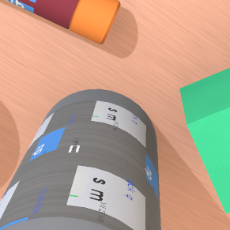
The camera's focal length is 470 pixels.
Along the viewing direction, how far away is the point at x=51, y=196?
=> Looking through the camera, the point at x=51, y=196 is about 12.5 cm away.
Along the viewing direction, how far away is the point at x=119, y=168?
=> Looking through the camera, the point at x=119, y=168 is about 14.6 cm away.
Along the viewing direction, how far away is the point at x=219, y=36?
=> Looking through the camera, the point at x=219, y=36 is about 19.7 cm away.
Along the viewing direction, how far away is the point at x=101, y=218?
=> Looking through the camera, the point at x=101, y=218 is about 11.8 cm away.
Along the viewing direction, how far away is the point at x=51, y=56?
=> Looking through the camera, the point at x=51, y=56 is about 20.5 cm away.
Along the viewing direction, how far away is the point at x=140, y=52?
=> Looking through the camera, the point at x=140, y=52 is about 20.2 cm away.
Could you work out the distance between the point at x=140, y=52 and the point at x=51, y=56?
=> The actual distance between the point at x=140, y=52 and the point at x=51, y=56 is close to 3.8 cm.
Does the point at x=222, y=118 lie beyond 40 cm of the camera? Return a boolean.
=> false
